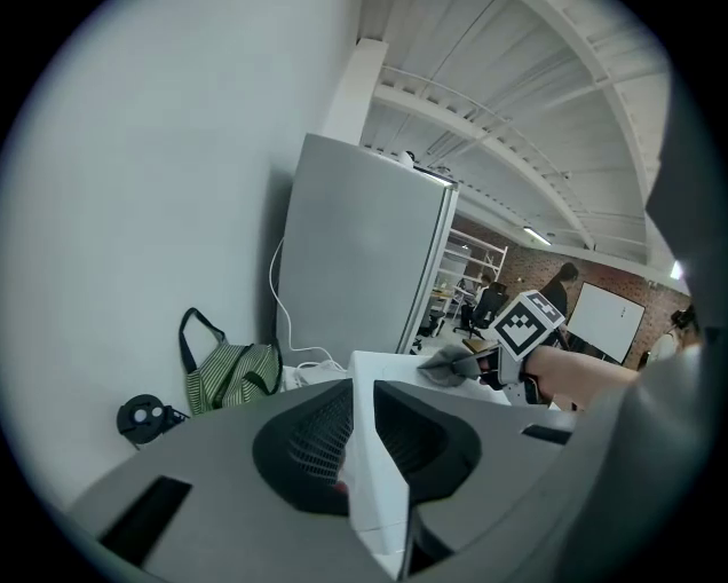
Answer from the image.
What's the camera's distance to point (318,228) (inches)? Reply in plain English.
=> The range from the camera to point (318,228) is 20.0 inches.
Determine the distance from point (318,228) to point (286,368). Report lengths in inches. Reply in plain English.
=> The vector from point (318,228) to point (286,368) has a length of 17.3 inches.
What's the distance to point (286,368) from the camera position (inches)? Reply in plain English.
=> Point (286,368) is at a depth of 18.5 inches.
